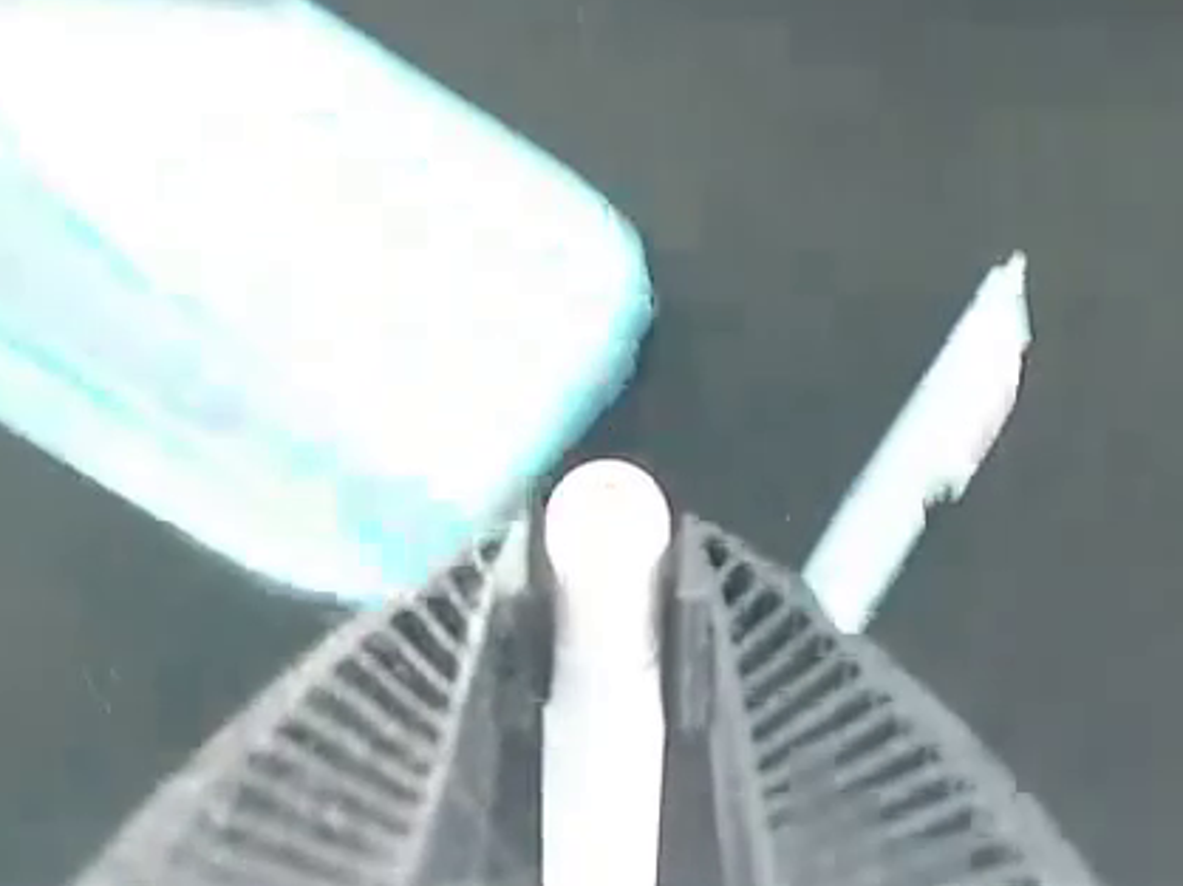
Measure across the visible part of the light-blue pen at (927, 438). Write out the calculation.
True span ≈ 2.7 cm
Endpoints: (894, 417), (975, 469)
Apparent span = √((975 - 894)² + (469 - 417)²) = 96 px
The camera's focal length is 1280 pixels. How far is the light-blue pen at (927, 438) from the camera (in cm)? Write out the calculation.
Depth = focal length × true span / apparent span = 1280 × 2.7 / 96 = 36.0 cm
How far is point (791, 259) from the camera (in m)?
0.376
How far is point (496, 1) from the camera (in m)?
0.392
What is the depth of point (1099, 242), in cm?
39.4
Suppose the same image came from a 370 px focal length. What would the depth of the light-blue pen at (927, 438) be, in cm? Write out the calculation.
Depth = focal length × true span / apparent span = 370 × 2.7 / 96 = 10.4 cm
